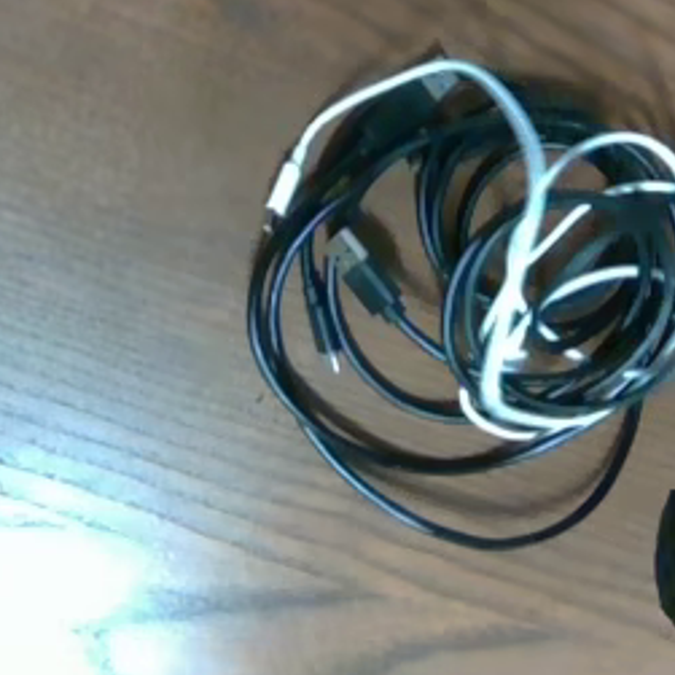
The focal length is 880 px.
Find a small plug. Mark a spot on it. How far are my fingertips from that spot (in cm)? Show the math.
Where the fingertips would meet: at (312, 530), depth ≈ 9.5 cm
Small plug: at (372, 286), depth ≈ 31.5 cm
Ahead = object depth - fingertip depth = 31.5 - 9.5 = 22.0 cm
Right of the fingertips ≈ 1.9 cm
Down from the fingertips ≈ -1.0 cm
Straight-line distance = sqrt(ahead^2 + right^2 + down^2) = sqrt(22.0^2 + 1.9^2 + (-1.0)^2) = 22.1 cm
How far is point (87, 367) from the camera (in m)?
0.30
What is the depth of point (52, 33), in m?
0.29
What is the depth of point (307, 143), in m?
0.31
